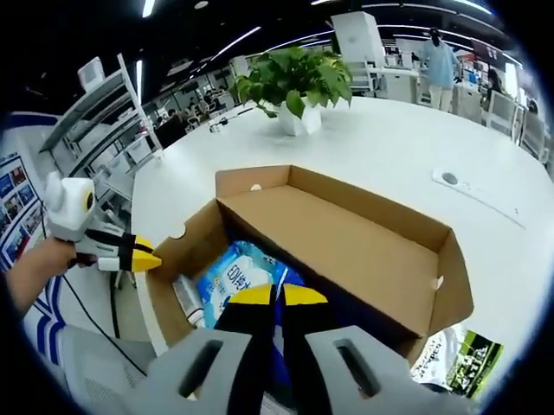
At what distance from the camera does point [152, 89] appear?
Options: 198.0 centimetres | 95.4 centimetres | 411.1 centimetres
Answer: 411.1 centimetres
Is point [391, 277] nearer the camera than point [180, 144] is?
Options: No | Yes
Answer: Yes
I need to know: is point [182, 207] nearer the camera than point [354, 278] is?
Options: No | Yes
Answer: No
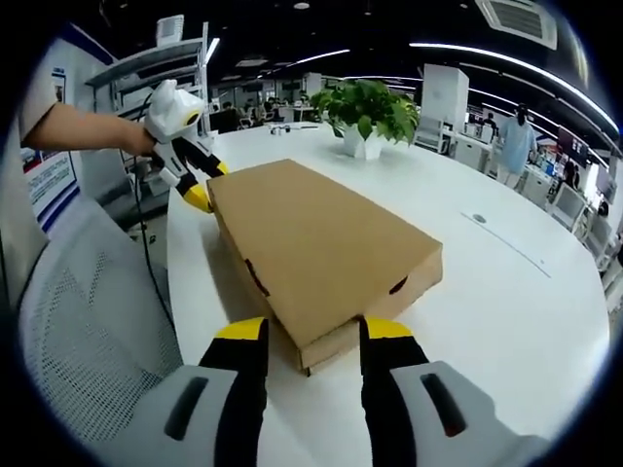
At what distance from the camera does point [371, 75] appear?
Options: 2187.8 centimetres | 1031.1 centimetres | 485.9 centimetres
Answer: 485.9 centimetres
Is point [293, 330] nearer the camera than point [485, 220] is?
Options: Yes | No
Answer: Yes
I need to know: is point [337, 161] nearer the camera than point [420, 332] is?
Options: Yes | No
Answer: No
